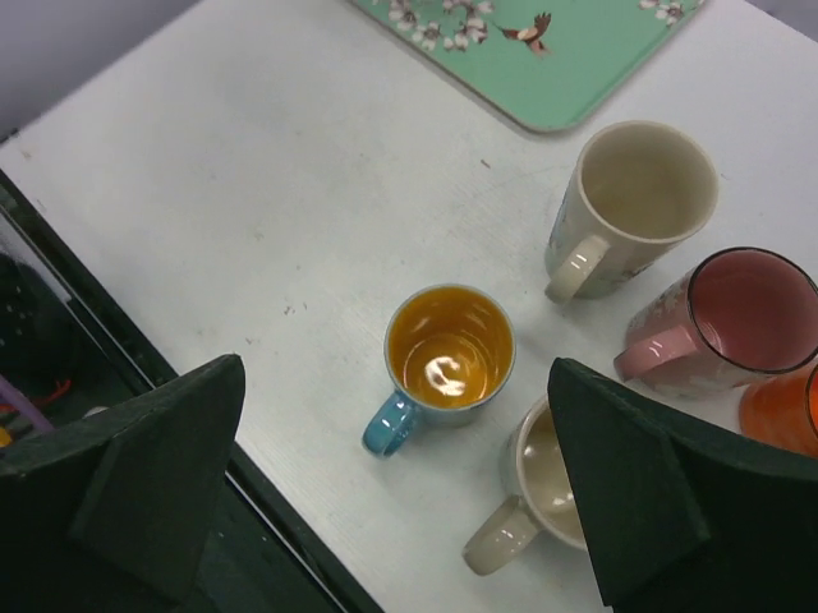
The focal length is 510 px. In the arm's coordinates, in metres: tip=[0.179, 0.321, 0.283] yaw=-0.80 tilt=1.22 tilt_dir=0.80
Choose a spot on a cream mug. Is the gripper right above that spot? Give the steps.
Cream mug: at (501, 543)
Where the gripper would land: (425, 444)
Gap right in the picture ≈ 0.045 m
Gap up in the picture ≈ -0.064 m
Picture right, in the arm's axes = (cos(yaw), sin(yaw)) = (cos(-0.80), sin(-0.80)) = (0.697, -0.717)
Picture up, in the arm's axes = (-sin(yaw), cos(yaw)) = (0.717, 0.697)
Move = gap right · picture right + gap up · picture up = 0.045 · (0.697, -0.717) + (-0.064) · (0.717, 0.697) = (-0.015, -0.077) m
Goal = tip + move = (0.179, 0.321) + (-0.015, -0.077) = (0.164, 0.244) m
Distance to move = √((-0.015)² + (-0.077)²) = 0.078 m
Lined up (within 0.02 m)? 0.078 ≥ 0.02, so no
